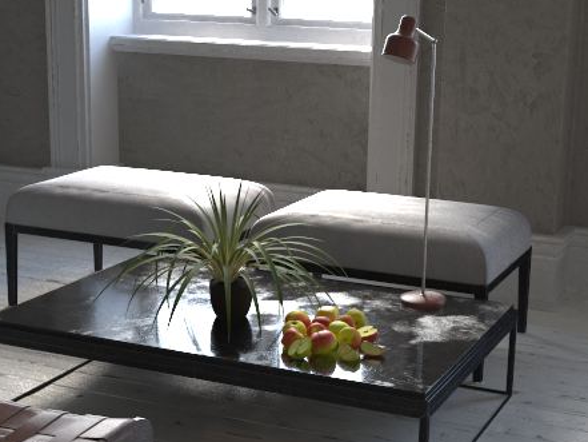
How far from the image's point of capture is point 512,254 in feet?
12.7

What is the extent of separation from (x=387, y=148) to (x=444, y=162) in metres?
0.34

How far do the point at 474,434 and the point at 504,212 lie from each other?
978 millimetres

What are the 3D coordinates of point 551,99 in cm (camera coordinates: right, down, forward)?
(94, -44, 431)

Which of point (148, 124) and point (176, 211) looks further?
point (148, 124)

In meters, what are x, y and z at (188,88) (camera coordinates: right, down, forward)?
(-0.48, -0.60, 5.41)

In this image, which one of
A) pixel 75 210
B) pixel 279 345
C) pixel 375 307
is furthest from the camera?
pixel 75 210

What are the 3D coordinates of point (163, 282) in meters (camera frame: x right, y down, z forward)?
(-0.41, 0.19, 3.67)

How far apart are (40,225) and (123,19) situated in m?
1.61

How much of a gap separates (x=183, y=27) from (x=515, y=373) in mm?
2555

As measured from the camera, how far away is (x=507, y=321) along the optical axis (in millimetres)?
3403

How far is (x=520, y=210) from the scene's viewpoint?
4.44m

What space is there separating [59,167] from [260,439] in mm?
2621

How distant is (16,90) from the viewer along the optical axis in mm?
5547

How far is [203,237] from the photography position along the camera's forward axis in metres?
3.25

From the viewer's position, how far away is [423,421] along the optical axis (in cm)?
277

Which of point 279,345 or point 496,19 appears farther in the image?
point 496,19

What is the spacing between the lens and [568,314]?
4.41 meters

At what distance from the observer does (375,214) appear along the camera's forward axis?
12.6ft

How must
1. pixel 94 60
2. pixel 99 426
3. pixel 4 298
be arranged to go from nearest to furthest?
pixel 99 426, pixel 4 298, pixel 94 60

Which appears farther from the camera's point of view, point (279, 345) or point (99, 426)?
point (279, 345)

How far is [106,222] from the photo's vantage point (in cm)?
414

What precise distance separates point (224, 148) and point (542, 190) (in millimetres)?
1606
